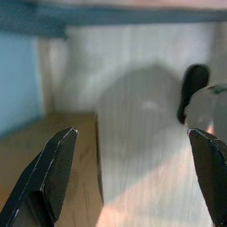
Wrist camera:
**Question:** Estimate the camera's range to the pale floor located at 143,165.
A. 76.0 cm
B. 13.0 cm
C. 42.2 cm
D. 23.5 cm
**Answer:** A.

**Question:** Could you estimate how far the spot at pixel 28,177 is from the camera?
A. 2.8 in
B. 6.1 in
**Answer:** A.

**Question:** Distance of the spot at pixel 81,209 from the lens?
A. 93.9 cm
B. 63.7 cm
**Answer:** B.

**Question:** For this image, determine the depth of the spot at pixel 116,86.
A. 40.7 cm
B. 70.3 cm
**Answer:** B.

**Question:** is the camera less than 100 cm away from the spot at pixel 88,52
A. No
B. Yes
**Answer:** B.

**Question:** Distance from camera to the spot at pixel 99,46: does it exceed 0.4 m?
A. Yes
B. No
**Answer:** A.

